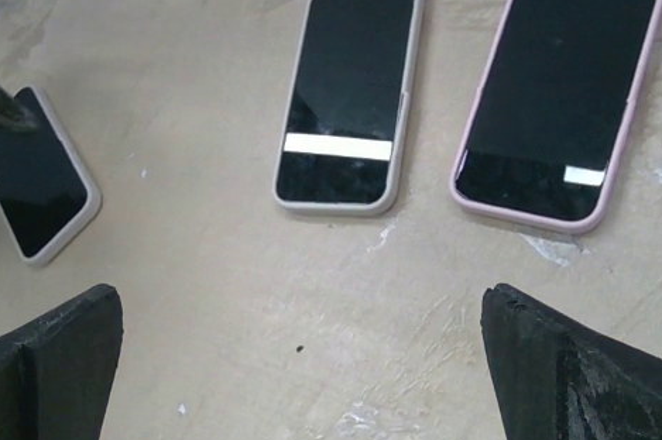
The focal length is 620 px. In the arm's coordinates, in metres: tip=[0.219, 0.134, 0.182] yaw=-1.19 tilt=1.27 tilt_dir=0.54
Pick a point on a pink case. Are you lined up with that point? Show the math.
Pink case: pixel (563, 89)
Going straight down, the gripper lands at: (468, 371)
Error right in the image ≈ 0.063 m
Error up in the image ≈ 0.133 m
Image right, in the arm's axes = (cos(yaw), sin(yaw)) = (cos(-1.19), sin(-1.19)) = (0.372, -0.928)
Image up, in the arm's axes = (-sin(yaw), cos(yaw)) = (0.928, 0.372)
Move = error right * image right + error up * image up = 0.063 * (0.372, -0.928) + 0.133 * (0.928, 0.372) = (0.147, -0.009) m
New position = tip + move = (0.219, 0.134) + (0.147, -0.009) = (0.366, 0.125) m
Distance to move = sqrt(0.147^2 + (-0.009)^2) = 0.147 m
Lined up (within 0.02 m)? 0.147 >= 0.02, so no
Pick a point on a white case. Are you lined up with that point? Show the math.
White case: pixel (352, 95)
Going straight down, the gripper lands at: (468, 371)
Error right in the image ≈ -0.050 m
Error up in the image ≈ 0.159 m
Image right, in the arm's axes = (cos(yaw), sin(yaw)) = (cos(-1.19), sin(-1.19)) = (0.372, -0.928)
Image up, in the arm's axes = (-sin(yaw), cos(yaw)) = (0.928, 0.372)
Move = error right * image right + error up * image up = -0.050 * (0.372, -0.928) + 0.159 * (0.928, 0.372) = (0.129, 0.106) m
New position = tip + move = (0.219, 0.134) + (0.129, 0.106) = (0.348, 0.240) m
Distance to move = sqrt(0.129^2 + 0.106^2) = 0.167 m
Lined up (within 0.02 m)? 0.167 >= 0.02, so no
